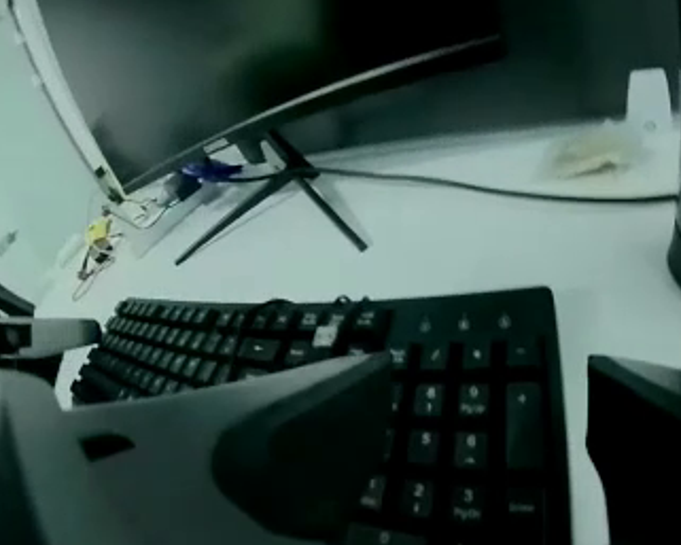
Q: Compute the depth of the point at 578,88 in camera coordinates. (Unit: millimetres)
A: The point at 578,88 sits about 193 mm away.
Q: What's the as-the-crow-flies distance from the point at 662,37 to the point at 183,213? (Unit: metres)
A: About 0.774 m.
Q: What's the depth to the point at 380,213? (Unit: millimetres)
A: Somewhere near 296 mm.
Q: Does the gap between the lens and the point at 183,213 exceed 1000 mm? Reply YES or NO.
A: NO
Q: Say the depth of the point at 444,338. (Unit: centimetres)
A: Approximately 13.0 cm.
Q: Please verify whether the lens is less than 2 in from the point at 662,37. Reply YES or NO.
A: NO
